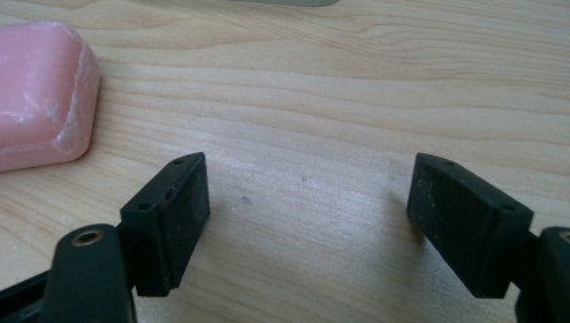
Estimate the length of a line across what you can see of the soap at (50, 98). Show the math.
Actual size ≈ 5.4 cm
Edges: (50, 22), (50, 163)
Size in pixels = 163 - 22 = 141 px
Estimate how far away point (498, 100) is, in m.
0.129
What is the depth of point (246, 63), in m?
0.138
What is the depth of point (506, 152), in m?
0.116
